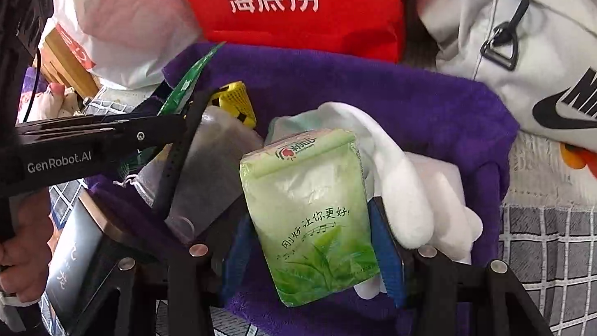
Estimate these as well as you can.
Q1. Can I get the width of the green snack packet at (304, 190)?
A1. 4.7 cm

Q2. Please tell me the depth of the purple towel at (450, 119) as seen from the camera.
A2. 18.6 cm

Q3. What's the as-the-crow-flies distance from the white plastic bag at (121, 15) to the green snack packet at (304, 190)?
A3. 29.0 cm

Q4. Depth reading at the white plastic bag at (121, 15)?
A4. 20.5 cm

